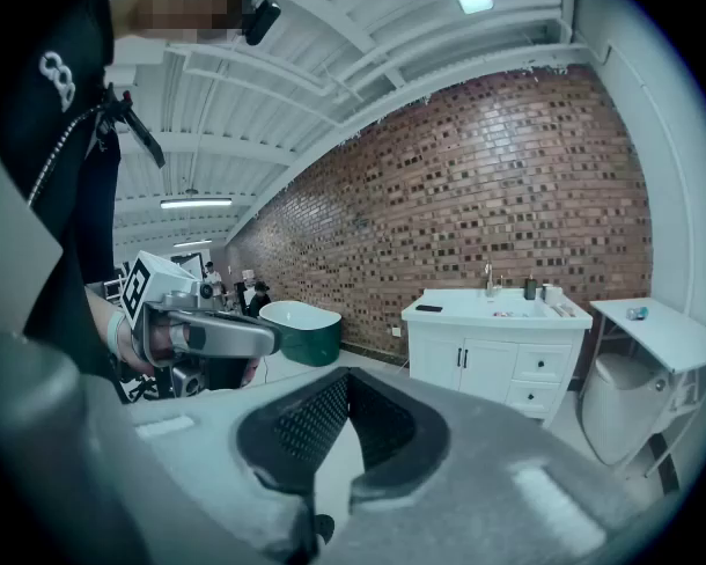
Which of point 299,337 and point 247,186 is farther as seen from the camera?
point 247,186

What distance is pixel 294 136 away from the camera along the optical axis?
1861 millimetres

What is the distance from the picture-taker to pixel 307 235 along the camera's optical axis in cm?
228.1

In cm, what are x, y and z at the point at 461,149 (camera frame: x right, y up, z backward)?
(79.7, 96.5, -98.1)

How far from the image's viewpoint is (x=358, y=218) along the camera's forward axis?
1703 mm

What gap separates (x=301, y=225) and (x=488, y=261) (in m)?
2.187

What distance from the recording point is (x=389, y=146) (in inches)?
51.99

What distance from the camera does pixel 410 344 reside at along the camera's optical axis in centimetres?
107.5

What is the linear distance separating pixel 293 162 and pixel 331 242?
1.465 metres

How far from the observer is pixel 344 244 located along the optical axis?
1.890m

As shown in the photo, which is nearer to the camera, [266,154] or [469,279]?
[469,279]

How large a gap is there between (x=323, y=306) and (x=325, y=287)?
282 millimetres

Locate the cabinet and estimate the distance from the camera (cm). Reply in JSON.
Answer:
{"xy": [492, 354], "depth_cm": 75.3}

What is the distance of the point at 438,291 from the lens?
131.6 cm

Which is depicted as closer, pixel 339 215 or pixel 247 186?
pixel 339 215

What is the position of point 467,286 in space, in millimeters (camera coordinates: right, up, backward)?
(852, -34, -1188)

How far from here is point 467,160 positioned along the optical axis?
981 millimetres

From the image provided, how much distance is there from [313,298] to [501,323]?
85.93 inches
